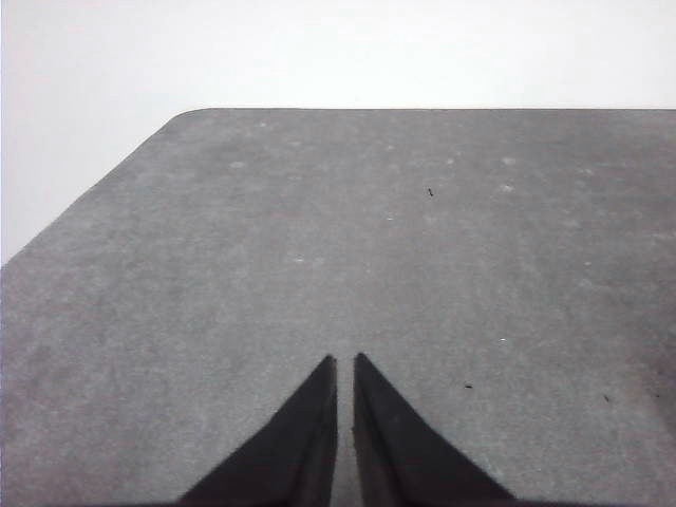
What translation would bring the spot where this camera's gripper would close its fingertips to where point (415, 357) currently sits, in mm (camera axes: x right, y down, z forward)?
(41, 32, 164)

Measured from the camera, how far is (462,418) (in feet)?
0.820

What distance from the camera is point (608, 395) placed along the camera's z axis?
0.262 m

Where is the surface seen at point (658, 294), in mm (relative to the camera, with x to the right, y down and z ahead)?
(218, 28, 336)

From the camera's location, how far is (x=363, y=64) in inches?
26.81

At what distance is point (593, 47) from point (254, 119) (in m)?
0.477

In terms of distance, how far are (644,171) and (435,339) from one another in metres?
0.363

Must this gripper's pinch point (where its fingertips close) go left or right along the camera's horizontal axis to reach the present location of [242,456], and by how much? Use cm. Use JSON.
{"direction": "left", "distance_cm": 1.8}

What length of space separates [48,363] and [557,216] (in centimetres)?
40.7

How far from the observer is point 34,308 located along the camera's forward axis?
0.331 metres

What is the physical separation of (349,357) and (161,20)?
1.926 feet

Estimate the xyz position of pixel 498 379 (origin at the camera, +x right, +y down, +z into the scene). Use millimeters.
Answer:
(86, 71, 272)

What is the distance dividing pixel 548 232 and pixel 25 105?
2.457 ft

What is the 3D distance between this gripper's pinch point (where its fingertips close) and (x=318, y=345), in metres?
0.177

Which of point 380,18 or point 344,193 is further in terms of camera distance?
point 380,18

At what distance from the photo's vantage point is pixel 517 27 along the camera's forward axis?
2.122ft

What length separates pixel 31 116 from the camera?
2.391 ft

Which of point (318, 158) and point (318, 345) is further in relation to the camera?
point (318, 158)

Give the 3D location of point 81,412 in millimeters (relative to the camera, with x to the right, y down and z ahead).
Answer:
(-140, 84, 256)

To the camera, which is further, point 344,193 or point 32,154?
point 32,154

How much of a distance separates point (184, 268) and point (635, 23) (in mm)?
658

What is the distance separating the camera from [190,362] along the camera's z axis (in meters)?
0.286

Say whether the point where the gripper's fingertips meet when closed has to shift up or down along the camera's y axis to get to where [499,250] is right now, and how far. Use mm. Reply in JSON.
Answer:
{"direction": "up", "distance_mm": 32}

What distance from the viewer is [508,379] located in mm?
272

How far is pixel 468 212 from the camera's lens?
0.440 m

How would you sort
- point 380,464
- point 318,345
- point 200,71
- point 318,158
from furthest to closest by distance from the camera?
1. point 200,71
2. point 318,158
3. point 318,345
4. point 380,464

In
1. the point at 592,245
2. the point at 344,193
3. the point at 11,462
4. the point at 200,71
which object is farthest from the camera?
the point at 200,71
